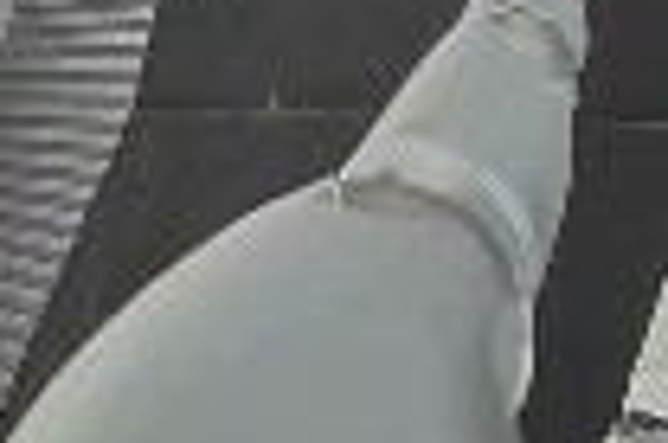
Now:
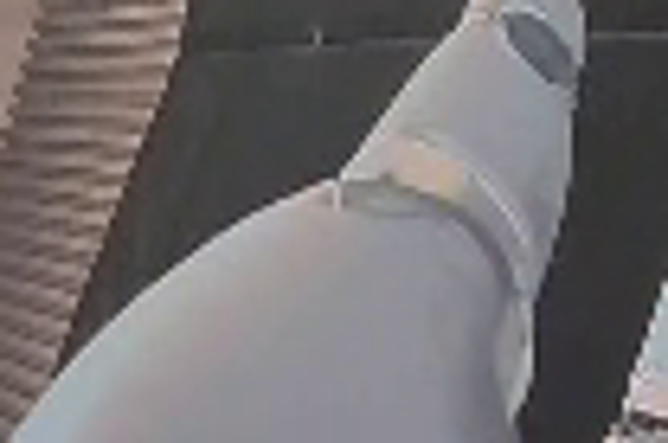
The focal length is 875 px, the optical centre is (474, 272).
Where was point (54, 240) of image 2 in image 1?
[2, 288]
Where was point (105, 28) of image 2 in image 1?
[62, 77]
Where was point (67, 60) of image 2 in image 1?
[22, 107]
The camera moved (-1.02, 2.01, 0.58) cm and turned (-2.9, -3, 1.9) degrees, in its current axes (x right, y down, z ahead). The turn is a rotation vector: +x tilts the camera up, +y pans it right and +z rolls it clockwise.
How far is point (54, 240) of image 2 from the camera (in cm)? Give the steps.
Same point in image 1: (2, 288)
Lens distortion: too large to triangulate
Depth ≈ 135.3 cm
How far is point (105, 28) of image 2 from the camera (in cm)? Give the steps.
Same point in image 1: (62, 77)
Lens distortion: too large to triangulate
Depth ≈ 141.4 cm
